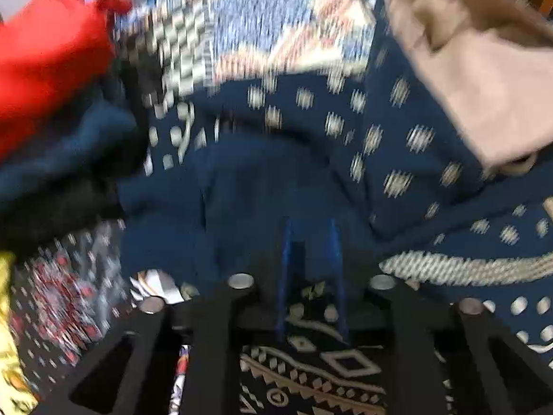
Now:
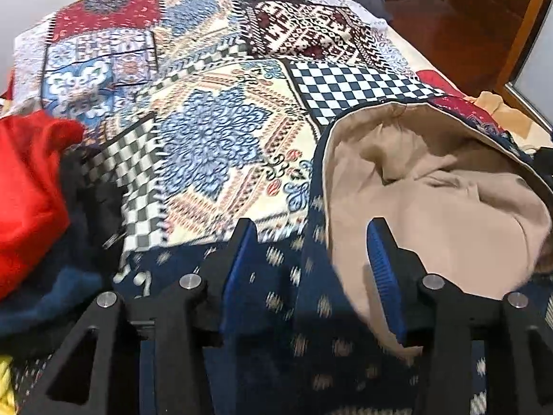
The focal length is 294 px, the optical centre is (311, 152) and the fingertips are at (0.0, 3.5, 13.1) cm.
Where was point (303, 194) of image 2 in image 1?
[357, 46]
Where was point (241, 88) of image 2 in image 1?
out of view
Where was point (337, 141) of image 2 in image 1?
out of view
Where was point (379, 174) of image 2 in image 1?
[428, 40]
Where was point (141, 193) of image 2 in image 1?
[186, 59]
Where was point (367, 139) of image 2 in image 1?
[419, 0]
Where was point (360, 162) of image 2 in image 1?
[413, 20]
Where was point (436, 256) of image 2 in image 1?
[491, 93]
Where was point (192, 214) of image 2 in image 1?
[243, 63]
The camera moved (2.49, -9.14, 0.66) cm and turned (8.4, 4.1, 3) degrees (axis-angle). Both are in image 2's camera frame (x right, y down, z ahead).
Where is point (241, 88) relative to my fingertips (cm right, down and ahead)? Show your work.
In image 1: out of view, so can't triangulate
Depth by eye ≈ 31.5 cm
Right of the camera ≈ -7.8 cm
Down from the camera ≈ -7.2 cm
From the fingertips = (right, down, depth) − fingertips = (-7.8, -7.2, 31.5) − (0.0, 3.5, 13.1) = (-7.8, -10.7, 18.4) cm
If I closed now, would that point be between the fingertips? no
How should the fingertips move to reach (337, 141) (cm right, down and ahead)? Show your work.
In image 1: out of view, so can't triangulate
Depth by eye ≈ 20.7 cm
Right of the camera = (x − centre x) × depth / focal length = (337 − 311) × 20.7 / 294 = 1.8 cm
Down from the camera = (y − centre y) × depth / focal length = (141 − 152) × 20.7 / 294 = -0.8 cm
From the fingertips = (right, down, depth) − fingertips = (1.8, -0.8, 20.7) − (0.0, 3.5, 13.1) = (1.8, -4.3, 7.6) cm
If I closed now, would that point be between the fingertips? no
